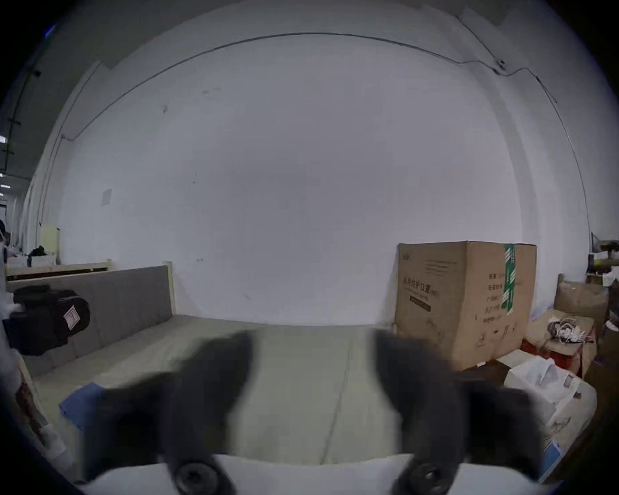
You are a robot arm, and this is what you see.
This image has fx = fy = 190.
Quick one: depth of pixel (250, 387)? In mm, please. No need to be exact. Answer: It's roughly 497 millimetres from the lens.
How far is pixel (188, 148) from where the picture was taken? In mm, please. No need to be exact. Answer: Its depth is about 1154 millimetres.
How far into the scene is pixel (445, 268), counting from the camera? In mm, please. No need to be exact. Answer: The depth is 607 millimetres.
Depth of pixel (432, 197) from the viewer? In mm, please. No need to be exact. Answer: The depth is 1058 millimetres.
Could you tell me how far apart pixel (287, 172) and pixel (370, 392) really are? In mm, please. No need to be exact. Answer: About 1169 millimetres apart.
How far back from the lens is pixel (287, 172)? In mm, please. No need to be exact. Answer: Roughly 1119 millimetres from the viewpoint.
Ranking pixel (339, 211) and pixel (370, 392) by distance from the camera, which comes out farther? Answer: I'd go with pixel (339, 211).
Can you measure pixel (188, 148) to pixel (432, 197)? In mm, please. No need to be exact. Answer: Straight line: 1781 millimetres.
